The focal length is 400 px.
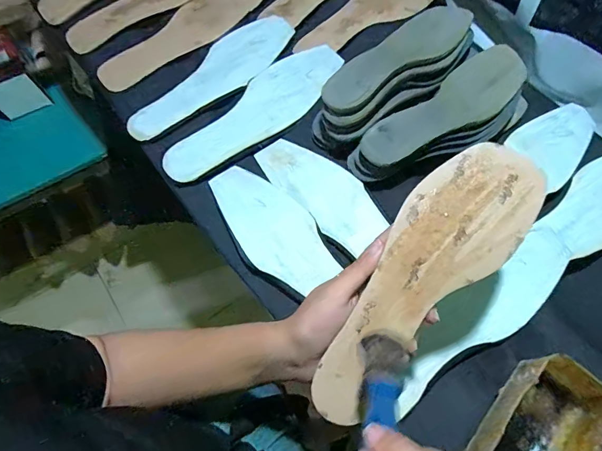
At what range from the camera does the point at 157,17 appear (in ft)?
2.044

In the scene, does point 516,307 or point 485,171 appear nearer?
point 485,171

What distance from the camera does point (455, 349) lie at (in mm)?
385

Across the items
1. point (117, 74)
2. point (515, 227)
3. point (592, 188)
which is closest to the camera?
point (515, 227)

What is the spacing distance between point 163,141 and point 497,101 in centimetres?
42.4

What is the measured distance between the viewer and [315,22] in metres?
0.611

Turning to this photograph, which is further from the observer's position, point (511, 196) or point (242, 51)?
point (242, 51)

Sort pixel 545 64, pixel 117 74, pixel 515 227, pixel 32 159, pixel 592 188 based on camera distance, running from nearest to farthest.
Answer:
pixel 515 227, pixel 592 188, pixel 117 74, pixel 545 64, pixel 32 159

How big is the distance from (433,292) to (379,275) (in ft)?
0.136

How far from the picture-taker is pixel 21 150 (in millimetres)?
921

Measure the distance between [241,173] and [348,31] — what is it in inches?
11.11

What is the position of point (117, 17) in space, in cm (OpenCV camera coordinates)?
(-26.5, -30.4, 60.7)

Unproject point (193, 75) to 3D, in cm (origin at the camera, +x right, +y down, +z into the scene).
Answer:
(-14.6, -20.7, 56.7)

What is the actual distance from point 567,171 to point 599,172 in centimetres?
3.5

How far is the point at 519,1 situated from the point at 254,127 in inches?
19.84

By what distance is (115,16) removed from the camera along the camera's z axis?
23.84 inches

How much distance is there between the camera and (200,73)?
566 millimetres

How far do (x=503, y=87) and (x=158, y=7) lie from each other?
0.514 metres

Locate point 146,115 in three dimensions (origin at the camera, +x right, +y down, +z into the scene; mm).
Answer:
(-201, -145, 544)

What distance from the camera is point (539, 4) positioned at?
62.0cm

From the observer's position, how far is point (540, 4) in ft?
2.030

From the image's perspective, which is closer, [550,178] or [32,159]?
[550,178]

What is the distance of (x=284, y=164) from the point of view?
0.495 m
